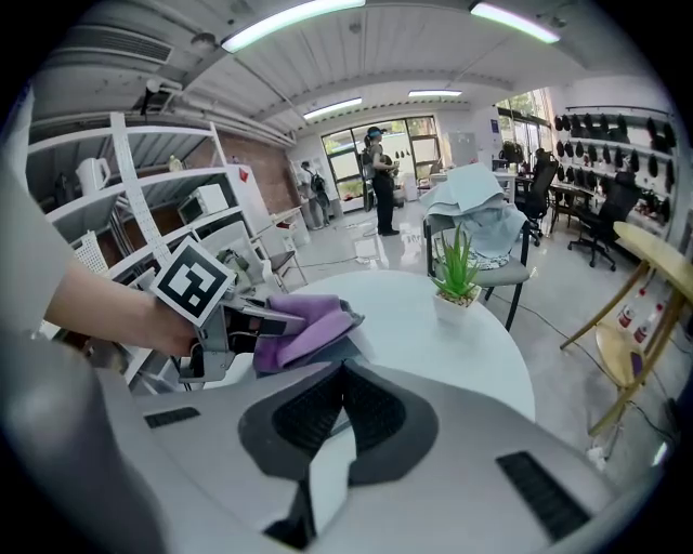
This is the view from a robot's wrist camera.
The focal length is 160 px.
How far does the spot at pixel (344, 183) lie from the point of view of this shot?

approx. 434.2 centimetres

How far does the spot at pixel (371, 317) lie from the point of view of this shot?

approx. 26.5 centimetres

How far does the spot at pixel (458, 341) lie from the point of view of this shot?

approx. 17.9 centimetres

